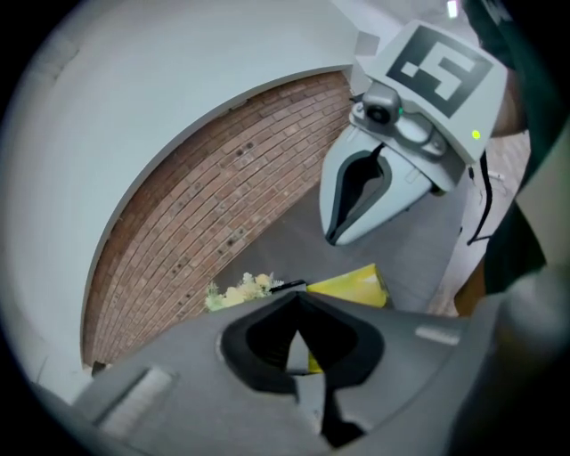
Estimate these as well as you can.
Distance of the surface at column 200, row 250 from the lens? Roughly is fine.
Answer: About 74 centimetres
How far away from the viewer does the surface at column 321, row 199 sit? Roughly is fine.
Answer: About 14 centimetres
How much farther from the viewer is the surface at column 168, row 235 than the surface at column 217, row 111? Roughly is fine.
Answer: About 14 centimetres
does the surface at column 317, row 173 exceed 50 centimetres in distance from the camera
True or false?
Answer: True
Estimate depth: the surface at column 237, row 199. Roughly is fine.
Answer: About 75 centimetres
